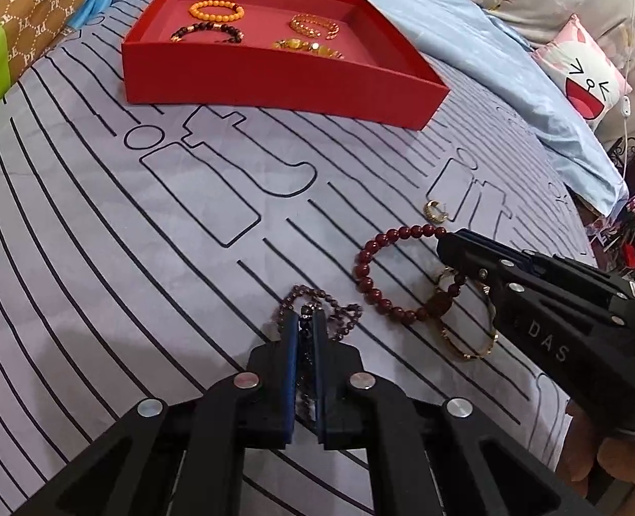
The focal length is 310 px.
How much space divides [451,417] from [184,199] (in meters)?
0.152

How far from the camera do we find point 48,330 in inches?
3.97

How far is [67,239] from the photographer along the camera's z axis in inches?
4.73

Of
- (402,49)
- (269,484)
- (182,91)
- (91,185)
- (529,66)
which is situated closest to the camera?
(269,484)

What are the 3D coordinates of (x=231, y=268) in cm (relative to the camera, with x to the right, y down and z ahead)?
(-4.1, 0.5, 14.6)

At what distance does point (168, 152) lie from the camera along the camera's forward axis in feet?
0.529

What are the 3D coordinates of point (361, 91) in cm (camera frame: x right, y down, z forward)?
(3.3, -11.9, 20.1)

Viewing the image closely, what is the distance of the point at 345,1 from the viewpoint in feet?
1.019

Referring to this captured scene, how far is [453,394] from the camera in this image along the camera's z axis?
0.153 meters

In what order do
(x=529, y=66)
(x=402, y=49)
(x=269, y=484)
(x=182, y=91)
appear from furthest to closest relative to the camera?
(x=529, y=66), (x=402, y=49), (x=182, y=91), (x=269, y=484)

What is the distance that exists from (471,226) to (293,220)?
0.138 meters

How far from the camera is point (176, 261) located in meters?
0.138

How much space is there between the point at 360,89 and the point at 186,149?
0.127 m

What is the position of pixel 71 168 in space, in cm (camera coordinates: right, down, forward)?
(-14.2, -4.9, 13.5)

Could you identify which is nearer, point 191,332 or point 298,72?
point 191,332

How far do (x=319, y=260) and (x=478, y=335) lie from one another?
11.4 cm

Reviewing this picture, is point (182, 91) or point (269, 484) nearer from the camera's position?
point (269, 484)

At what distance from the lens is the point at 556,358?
75 millimetres

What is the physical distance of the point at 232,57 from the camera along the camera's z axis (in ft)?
0.518

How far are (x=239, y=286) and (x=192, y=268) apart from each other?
0.024m

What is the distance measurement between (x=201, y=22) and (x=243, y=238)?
0.869 feet

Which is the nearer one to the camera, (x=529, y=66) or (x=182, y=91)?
(x=182, y=91)

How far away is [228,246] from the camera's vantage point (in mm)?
150
